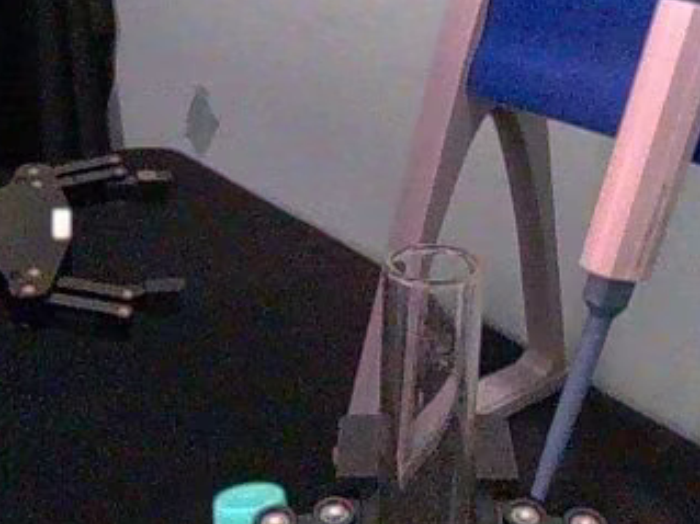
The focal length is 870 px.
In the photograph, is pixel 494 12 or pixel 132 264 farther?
pixel 132 264

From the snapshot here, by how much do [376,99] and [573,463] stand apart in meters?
0.308

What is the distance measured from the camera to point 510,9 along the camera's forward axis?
0.376m

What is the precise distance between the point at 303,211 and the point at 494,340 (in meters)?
0.248

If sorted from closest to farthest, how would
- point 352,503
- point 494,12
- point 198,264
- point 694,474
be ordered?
point 352,503 < point 494,12 < point 694,474 < point 198,264

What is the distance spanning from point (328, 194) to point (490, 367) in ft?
0.784

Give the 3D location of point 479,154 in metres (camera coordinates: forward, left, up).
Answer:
(0.580, -0.088, 0.073)

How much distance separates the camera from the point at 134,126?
1016mm

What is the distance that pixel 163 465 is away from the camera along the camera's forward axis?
47.3 centimetres

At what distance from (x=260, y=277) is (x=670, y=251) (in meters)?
0.312

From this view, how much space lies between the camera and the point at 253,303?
0.631m

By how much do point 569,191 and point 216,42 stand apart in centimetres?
43.2

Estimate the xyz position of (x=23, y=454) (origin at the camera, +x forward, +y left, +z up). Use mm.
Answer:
(479, 174, -102)

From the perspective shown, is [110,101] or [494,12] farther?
[110,101]

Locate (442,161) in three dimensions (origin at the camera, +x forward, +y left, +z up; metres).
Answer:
(0.404, -0.044, 0.048)

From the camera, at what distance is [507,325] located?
0.601 m

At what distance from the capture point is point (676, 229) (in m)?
0.468

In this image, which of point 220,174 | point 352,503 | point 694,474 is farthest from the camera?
point 220,174

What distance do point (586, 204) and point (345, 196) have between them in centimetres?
25.0

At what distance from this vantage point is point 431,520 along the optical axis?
145 millimetres

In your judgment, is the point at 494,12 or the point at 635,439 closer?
the point at 494,12

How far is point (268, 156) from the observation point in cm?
79.5

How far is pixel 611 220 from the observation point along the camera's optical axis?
304mm
